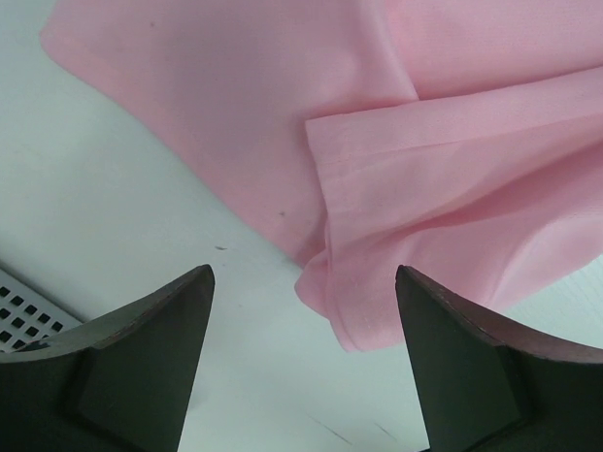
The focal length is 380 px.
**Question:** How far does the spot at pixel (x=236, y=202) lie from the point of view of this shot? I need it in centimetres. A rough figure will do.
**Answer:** Approximately 22 centimetres.

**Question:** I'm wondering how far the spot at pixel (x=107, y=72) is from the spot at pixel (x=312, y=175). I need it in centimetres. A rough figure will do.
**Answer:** Straight line: 12 centimetres.

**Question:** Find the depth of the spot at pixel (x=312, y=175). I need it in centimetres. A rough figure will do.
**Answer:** Depth: 21 centimetres.

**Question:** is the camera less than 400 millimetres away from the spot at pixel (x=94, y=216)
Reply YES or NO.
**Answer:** YES

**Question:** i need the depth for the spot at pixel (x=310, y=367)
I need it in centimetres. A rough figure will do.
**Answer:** 30 centimetres, roughly.

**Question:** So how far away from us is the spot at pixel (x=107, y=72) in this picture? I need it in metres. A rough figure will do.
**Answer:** I'd say 0.19 metres.

